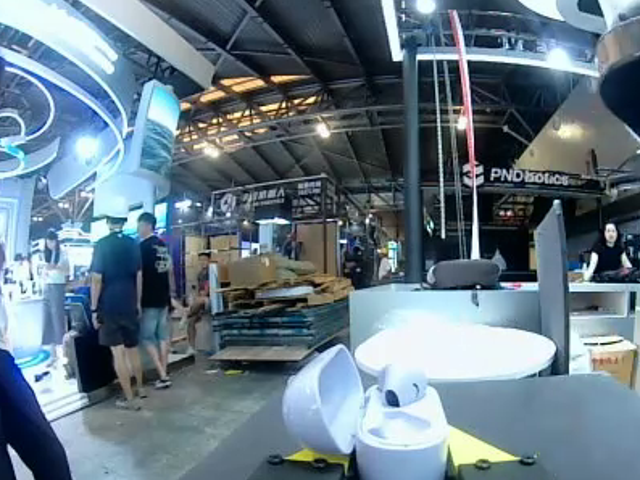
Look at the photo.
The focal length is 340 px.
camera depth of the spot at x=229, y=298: 3.23m
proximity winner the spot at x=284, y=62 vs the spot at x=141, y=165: the spot at x=141, y=165
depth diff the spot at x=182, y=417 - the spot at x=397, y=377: 1.75m
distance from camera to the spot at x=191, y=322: 3.40m
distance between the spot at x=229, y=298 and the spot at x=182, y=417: 1.48m
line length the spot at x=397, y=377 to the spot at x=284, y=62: 5.30m
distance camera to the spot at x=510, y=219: 4.64m
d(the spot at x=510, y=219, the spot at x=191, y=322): 4.63m
